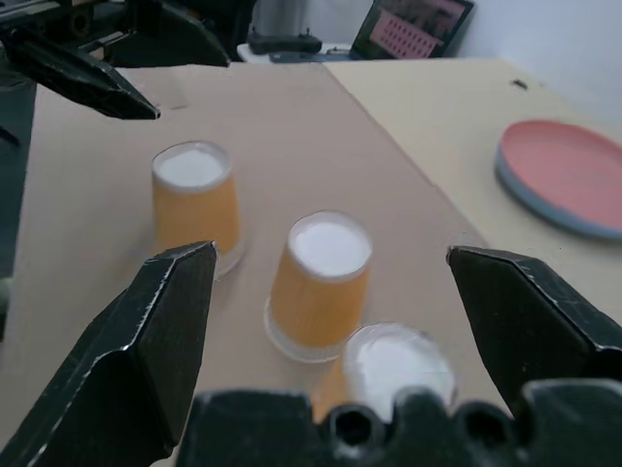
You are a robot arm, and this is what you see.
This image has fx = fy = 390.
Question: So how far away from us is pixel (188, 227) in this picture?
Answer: 27.4 centimetres

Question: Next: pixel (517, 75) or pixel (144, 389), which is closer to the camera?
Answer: Pixel (144, 389)

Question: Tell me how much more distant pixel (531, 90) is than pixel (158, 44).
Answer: 46.9 centimetres

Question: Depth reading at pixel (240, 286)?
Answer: 30.1 centimetres

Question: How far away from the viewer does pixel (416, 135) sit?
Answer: 52.0 centimetres

